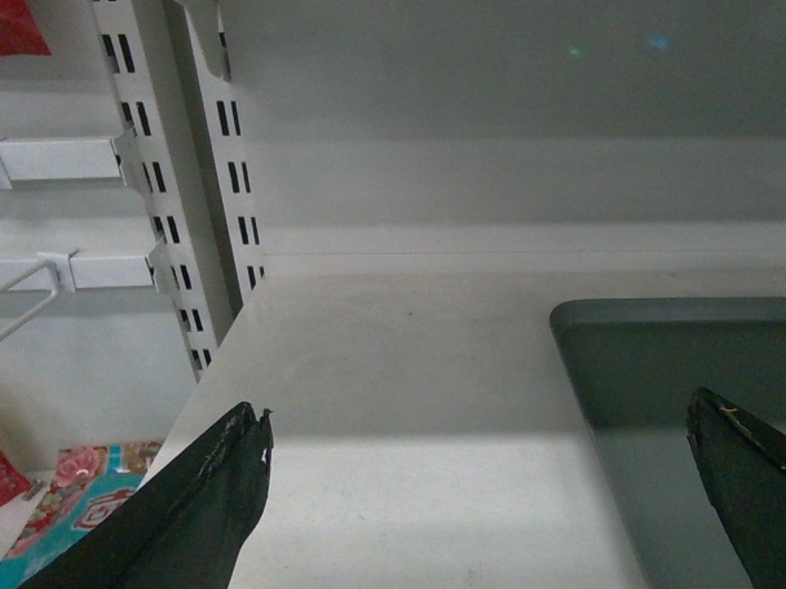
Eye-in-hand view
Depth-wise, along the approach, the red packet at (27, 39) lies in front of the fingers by 29.3 cm.
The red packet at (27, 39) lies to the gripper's left.
